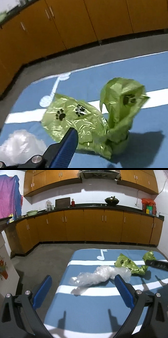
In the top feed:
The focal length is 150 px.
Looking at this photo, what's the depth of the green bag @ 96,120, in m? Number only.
0.19
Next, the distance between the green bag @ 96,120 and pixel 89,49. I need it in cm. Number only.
148
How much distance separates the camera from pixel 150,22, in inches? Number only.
48
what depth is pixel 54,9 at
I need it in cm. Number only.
136
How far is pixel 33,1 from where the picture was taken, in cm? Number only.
133
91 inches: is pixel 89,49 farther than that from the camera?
no
